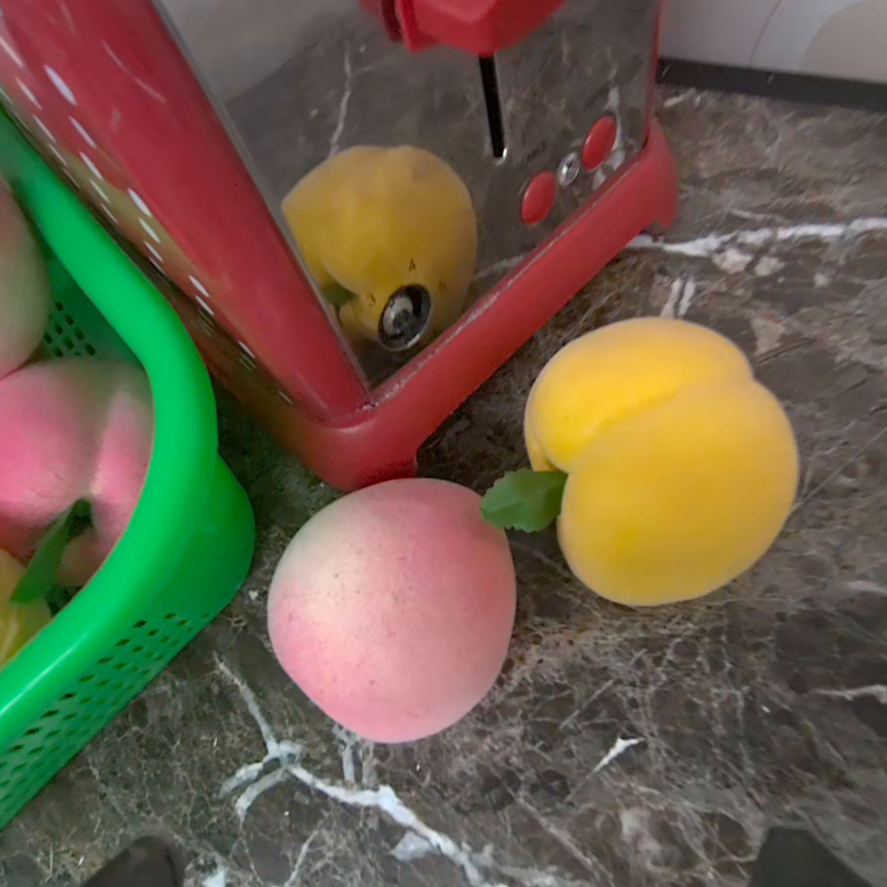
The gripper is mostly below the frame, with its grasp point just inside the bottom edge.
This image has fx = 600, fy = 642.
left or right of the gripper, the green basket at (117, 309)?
Left.
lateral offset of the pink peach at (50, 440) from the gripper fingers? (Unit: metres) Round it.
Left: 0.13 m.
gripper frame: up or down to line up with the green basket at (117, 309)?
Up.
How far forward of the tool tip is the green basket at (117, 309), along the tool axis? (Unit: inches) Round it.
Approx. 5 in.
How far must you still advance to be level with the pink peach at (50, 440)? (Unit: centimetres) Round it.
Approx. 12 cm.
